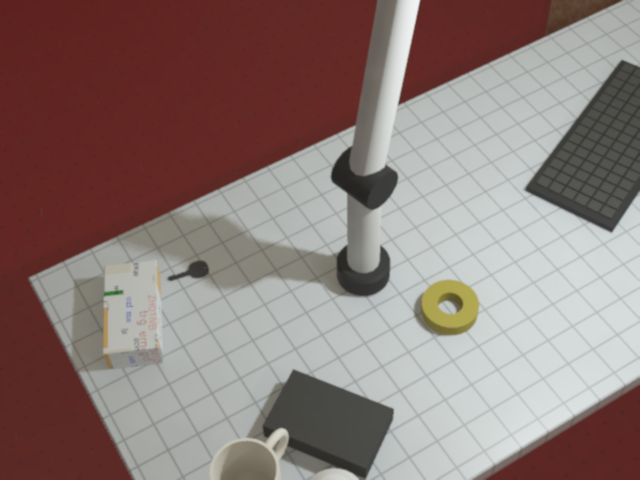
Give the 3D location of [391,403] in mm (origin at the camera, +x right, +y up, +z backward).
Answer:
(85, -195, -1207)

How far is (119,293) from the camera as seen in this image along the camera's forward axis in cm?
126.7

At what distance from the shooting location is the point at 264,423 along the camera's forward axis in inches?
45.82

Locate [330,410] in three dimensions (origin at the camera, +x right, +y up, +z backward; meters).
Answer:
(0.012, -0.198, -1.171)

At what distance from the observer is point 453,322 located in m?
1.25

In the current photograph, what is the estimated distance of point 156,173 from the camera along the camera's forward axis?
96.41 inches

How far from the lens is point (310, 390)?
1.19 meters

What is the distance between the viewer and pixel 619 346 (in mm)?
1245

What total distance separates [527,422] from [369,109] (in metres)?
0.42

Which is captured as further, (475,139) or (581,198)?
(475,139)

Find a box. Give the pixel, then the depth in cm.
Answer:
[132,315], 124.7 cm

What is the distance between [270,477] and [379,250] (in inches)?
12.28

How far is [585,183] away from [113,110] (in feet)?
4.96

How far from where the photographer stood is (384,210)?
1383 millimetres

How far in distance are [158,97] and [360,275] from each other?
4.810 feet

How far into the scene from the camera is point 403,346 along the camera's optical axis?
125.3 cm

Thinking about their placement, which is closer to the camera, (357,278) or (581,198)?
(357,278)

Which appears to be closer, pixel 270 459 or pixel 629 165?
pixel 270 459
